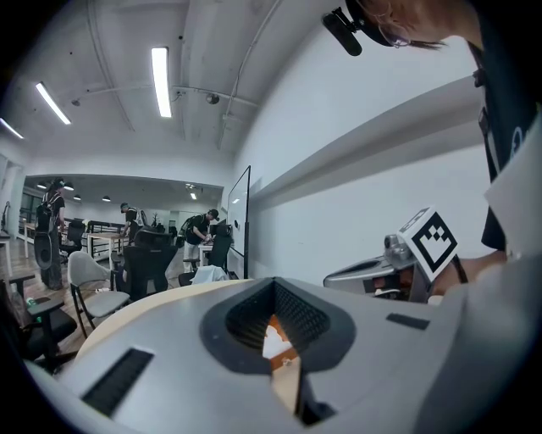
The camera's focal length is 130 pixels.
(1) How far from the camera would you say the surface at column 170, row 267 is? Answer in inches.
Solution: 105.4 inches
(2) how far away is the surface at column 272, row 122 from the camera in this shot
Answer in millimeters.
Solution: 1189 millimeters
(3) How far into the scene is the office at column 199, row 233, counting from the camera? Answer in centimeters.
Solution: 216.9 centimeters
